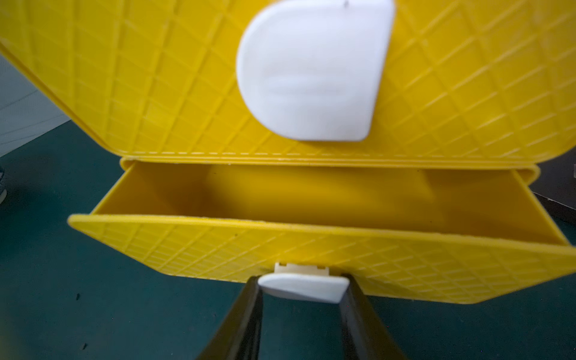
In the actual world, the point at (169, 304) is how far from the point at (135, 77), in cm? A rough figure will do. 21
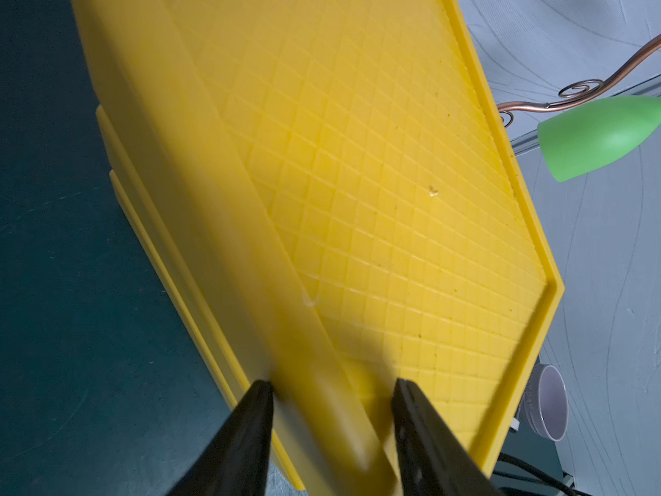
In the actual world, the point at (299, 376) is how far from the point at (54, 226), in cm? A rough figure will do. 25
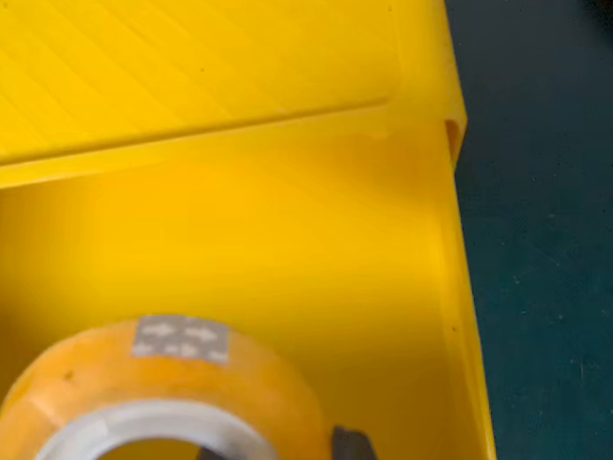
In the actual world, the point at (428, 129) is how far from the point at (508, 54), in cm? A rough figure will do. 25
